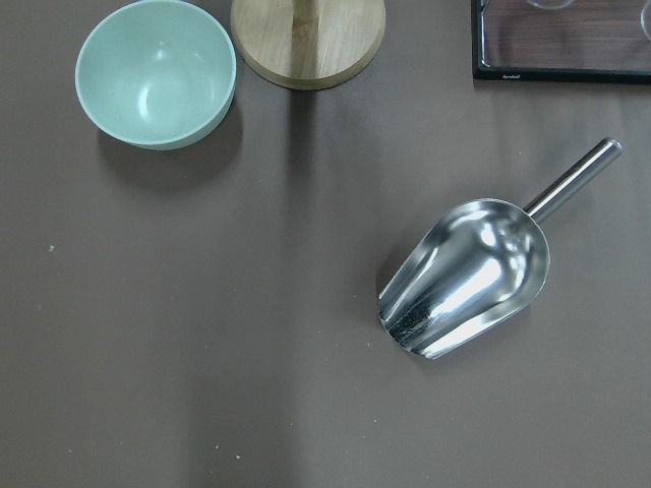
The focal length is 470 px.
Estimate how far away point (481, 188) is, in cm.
43.6
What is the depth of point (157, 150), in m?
0.442
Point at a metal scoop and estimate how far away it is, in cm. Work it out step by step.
Location: (478, 268)
Edge pixels: (481, 200), (537, 294)
Size in pixels = √((537 − 481)² + (294 − 200)²) = 109 px
True size ≈ 8.9 cm
Distance = focal length × true size / size in pixels = 470 × 8.9 / 109 = 38.4 cm
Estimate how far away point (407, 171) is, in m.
0.438
